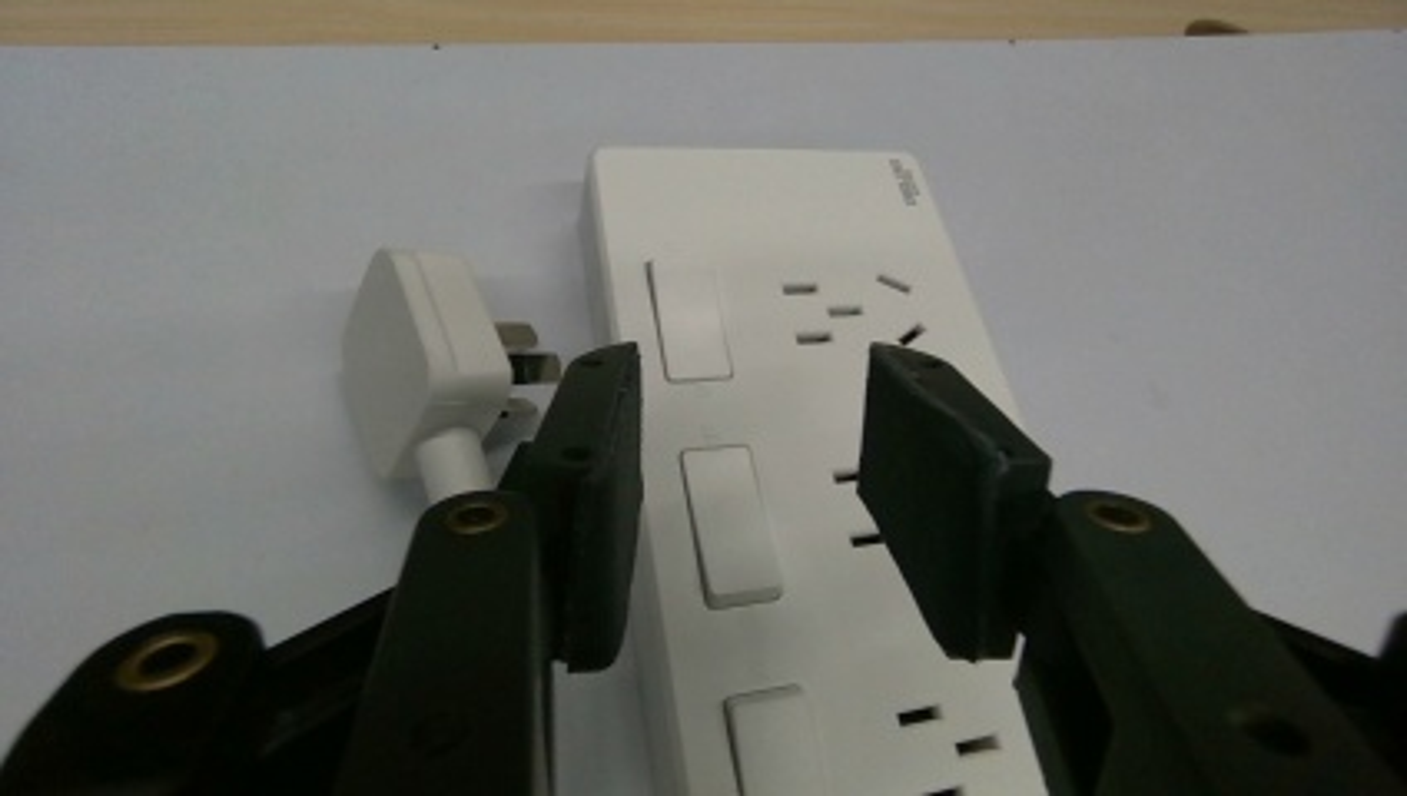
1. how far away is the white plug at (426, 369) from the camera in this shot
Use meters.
roughly 0.121 m
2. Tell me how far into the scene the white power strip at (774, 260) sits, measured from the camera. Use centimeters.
roughly 16.2 cm
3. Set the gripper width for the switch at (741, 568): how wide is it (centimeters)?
roughly 1.4 cm
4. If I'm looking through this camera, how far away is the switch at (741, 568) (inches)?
roughly 5.0 in
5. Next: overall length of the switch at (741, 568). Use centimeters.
roughly 2.9 cm
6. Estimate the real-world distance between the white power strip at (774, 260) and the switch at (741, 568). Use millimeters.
roughly 71 mm
